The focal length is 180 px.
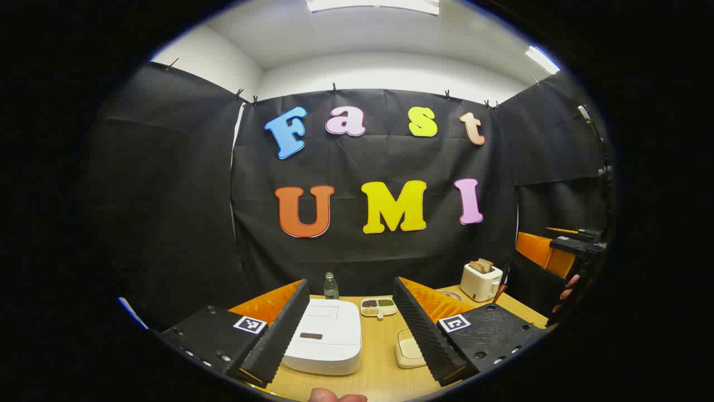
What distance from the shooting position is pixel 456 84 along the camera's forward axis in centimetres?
88.5

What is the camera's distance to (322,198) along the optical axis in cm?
89.1

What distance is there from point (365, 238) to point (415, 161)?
51.3cm

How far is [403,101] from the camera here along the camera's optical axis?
879mm

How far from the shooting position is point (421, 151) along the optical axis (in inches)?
33.88

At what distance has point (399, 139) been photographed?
0.873 m

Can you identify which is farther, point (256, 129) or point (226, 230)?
point (256, 129)

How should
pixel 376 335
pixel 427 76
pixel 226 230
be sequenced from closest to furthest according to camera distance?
pixel 376 335, pixel 226 230, pixel 427 76

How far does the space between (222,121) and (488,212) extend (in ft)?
5.172

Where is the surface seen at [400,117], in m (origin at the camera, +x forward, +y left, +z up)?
(0.876, -0.255, 0.544)

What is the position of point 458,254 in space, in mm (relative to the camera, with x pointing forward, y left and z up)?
(814, -557, -317)

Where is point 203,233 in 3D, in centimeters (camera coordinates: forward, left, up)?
(60.0, 71.3, -16.2)

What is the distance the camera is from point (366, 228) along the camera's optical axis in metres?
0.870

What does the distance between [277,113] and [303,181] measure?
0.540 m

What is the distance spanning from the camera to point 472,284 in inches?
21.91

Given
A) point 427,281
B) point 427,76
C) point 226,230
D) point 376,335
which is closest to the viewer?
point 376,335

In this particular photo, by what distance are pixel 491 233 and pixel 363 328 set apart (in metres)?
0.817

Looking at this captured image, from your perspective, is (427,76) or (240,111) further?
(427,76)

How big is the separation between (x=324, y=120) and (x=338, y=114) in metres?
0.089

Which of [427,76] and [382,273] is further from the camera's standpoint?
[427,76]

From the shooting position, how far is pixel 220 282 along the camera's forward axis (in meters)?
0.616

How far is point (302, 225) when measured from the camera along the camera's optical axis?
87.3cm

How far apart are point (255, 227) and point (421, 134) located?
1058 millimetres
